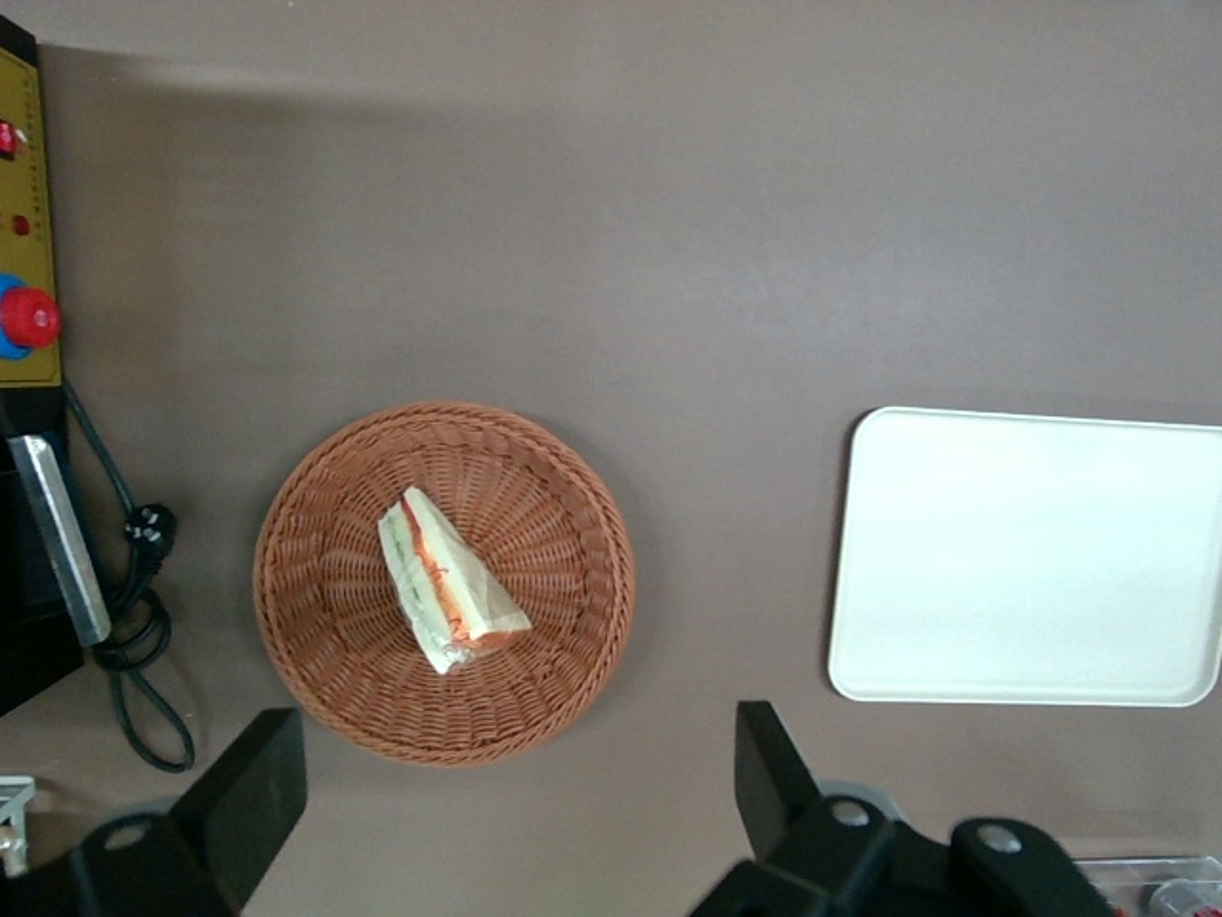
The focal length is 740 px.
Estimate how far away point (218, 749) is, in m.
0.635
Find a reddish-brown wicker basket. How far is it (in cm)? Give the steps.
Location: (527, 505)
Endpoints: (254, 584), (632, 584)
Apparent size = 632 - 254 = 378 px
Actual size: about 29.2 cm
Distance = focal length * actual size / apparent size = 740 * 29.2 / 378 = 57.2 cm
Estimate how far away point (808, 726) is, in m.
0.674
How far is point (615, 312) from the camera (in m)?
0.610
